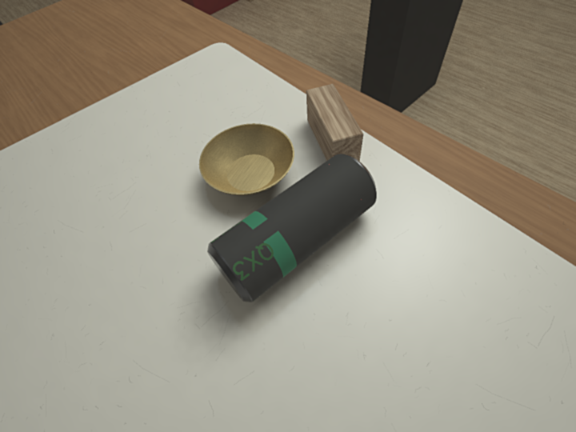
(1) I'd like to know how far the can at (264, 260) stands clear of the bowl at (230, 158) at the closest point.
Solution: about 0.018 meters
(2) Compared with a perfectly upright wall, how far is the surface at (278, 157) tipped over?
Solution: about 46°
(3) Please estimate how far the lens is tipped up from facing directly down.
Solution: about 34°
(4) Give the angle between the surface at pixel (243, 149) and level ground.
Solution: about 42°
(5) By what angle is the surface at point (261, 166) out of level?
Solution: about 0°
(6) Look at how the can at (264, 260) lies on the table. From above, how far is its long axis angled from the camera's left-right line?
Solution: about 39°
